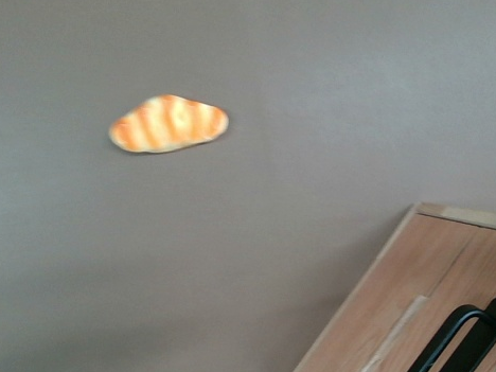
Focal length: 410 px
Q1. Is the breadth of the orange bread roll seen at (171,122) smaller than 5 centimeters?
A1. no

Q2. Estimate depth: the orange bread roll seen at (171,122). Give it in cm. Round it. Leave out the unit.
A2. 48

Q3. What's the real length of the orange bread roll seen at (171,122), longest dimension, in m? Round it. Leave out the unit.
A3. 0.13

